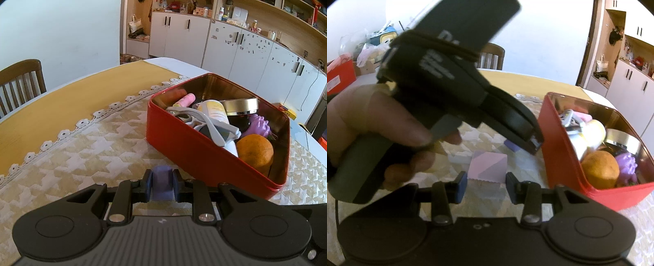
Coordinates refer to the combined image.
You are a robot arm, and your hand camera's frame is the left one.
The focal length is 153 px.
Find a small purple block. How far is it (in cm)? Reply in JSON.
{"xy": [162, 182], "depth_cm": 12.6}
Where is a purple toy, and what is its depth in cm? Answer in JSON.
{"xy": [259, 125], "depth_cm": 19.0}
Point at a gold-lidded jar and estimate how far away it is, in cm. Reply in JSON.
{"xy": [240, 106], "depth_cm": 20.9}
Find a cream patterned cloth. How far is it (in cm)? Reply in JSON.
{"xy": [86, 155], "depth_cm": 18.5}
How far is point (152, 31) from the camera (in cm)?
206.0
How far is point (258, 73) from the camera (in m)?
1.475
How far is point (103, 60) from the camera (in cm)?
104.1
